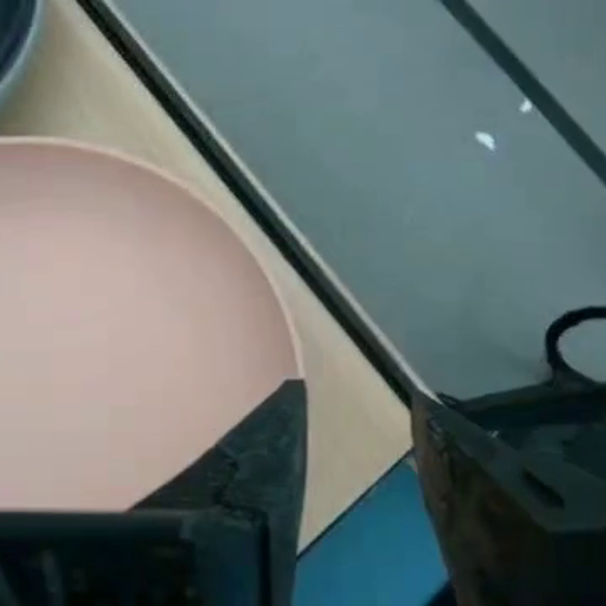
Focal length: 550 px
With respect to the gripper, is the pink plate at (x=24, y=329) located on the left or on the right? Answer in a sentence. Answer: To line up with the pink plate at (x=24, y=329), the gripper must shift left.
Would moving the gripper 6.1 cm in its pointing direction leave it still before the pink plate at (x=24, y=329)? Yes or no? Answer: yes
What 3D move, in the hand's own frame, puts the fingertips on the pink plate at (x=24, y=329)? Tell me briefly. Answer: You'd move 12.6 cm left, 3.4 cm down and 11.4 cm forward.
